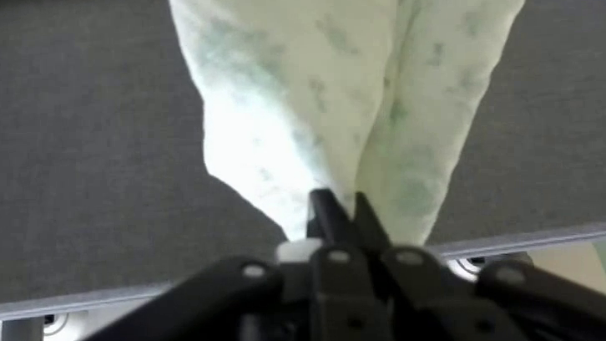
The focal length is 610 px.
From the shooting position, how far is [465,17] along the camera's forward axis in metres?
0.198

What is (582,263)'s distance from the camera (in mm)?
1115

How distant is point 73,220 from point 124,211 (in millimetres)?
53

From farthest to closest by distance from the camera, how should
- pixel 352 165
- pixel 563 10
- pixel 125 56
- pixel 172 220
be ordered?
pixel 563 10
pixel 125 56
pixel 172 220
pixel 352 165

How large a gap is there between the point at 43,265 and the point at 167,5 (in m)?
0.350

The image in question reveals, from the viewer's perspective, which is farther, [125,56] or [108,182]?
[125,56]

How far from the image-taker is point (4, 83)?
680 millimetres

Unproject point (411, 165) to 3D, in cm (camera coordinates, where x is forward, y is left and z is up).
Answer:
(18.6, -3.2, 0.1)

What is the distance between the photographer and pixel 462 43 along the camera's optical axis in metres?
0.196

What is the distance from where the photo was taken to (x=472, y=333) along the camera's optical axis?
0.100 meters

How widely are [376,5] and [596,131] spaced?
1.880 feet

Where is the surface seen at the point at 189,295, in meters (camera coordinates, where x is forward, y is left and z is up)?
(0.110, 0.021, -0.023)

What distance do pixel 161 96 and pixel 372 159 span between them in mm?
534

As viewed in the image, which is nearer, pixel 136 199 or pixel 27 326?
pixel 136 199

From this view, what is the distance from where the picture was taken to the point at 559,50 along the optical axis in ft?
2.397

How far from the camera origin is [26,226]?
601 mm

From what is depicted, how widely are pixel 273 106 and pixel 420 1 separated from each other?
0.214 feet

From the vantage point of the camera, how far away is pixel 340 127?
0.171 m

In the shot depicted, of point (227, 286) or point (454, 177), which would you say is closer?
point (227, 286)

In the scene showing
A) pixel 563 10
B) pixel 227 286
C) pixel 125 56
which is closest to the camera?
pixel 227 286

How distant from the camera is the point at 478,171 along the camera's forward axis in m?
0.654

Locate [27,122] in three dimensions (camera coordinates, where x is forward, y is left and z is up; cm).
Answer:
(65.8, 31.0, 5.4)

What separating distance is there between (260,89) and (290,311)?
0.228ft
